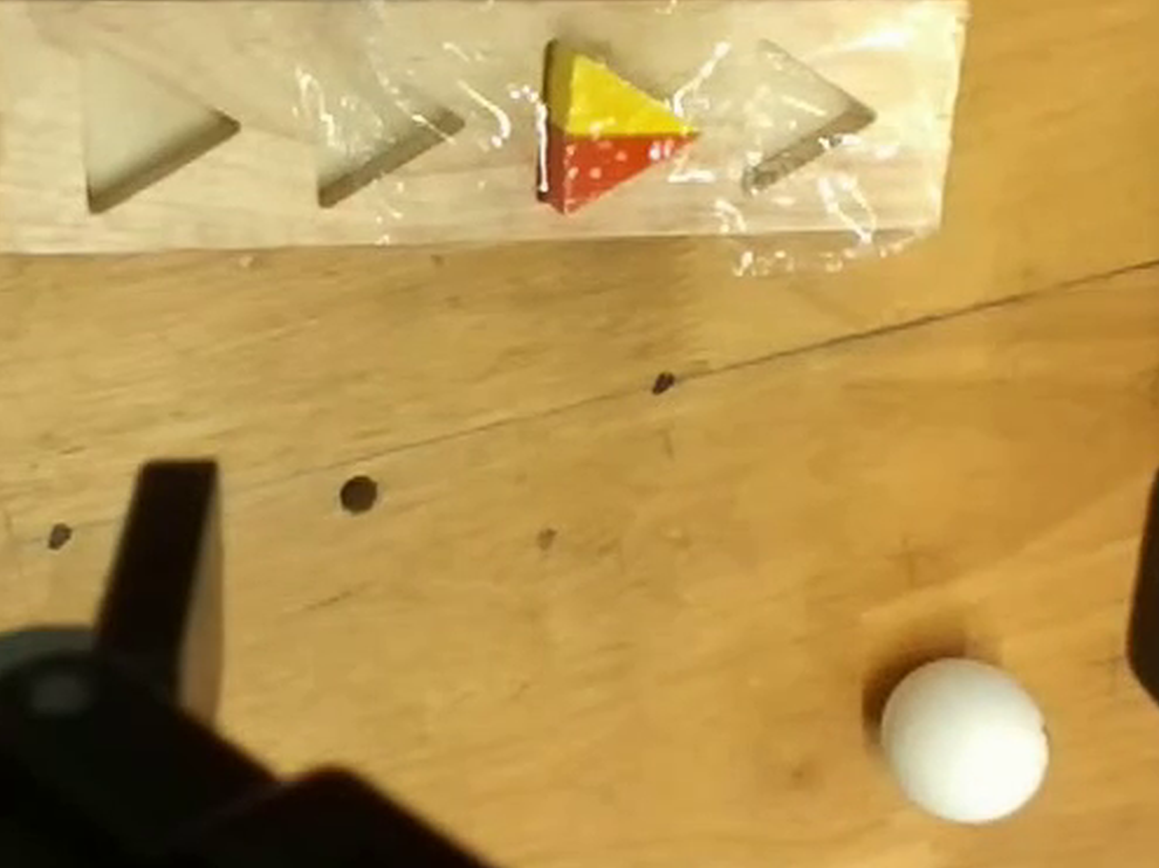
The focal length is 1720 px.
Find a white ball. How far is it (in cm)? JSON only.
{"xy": [965, 740], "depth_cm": 42.1}
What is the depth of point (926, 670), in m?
0.436
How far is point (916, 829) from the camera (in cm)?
46.4
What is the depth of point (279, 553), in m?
0.404
